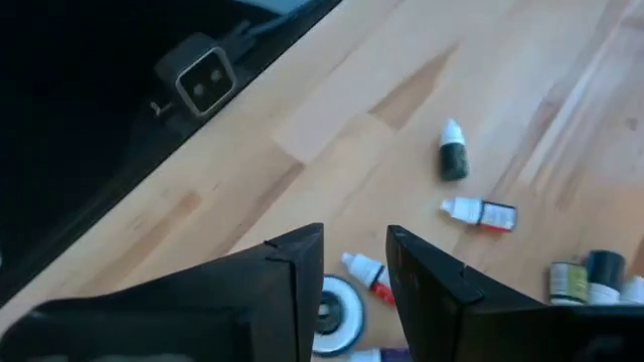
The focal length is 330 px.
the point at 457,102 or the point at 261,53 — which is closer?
the point at 457,102

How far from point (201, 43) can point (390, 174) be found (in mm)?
175

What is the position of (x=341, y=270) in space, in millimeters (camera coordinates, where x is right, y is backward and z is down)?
(9, -225, 61)

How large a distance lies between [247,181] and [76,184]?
13.7 cm

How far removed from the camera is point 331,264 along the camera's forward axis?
227 mm

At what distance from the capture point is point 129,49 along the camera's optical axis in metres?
0.317

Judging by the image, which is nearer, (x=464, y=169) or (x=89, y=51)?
(x=464, y=169)

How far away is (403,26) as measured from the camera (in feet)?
1.049

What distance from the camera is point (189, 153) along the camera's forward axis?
0.268 meters

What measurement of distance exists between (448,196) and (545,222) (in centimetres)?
7.0

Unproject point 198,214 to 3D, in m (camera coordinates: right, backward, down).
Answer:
(-0.098, -0.246, 0.024)

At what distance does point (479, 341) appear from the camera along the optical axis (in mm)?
53

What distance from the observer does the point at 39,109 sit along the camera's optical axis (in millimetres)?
292

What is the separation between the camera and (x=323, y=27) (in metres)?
0.323

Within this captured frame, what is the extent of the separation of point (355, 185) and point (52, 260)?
0.228m

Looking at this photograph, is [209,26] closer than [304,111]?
No

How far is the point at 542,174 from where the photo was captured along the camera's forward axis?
0.817ft
